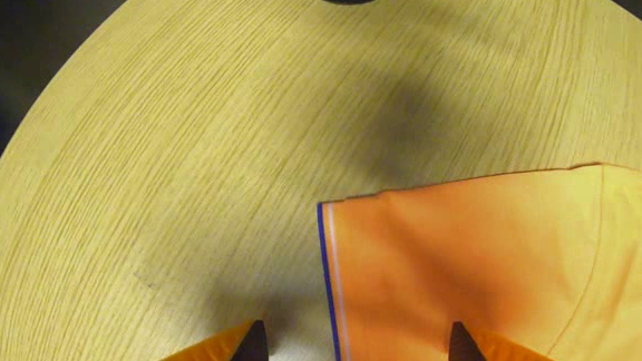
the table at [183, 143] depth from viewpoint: 19 centimeters
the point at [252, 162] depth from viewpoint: 18 centimeters
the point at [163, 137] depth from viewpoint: 19 centimeters
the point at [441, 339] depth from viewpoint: 15 centimeters
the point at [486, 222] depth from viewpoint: 16 centimeters
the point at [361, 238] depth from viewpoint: 17 centimeters
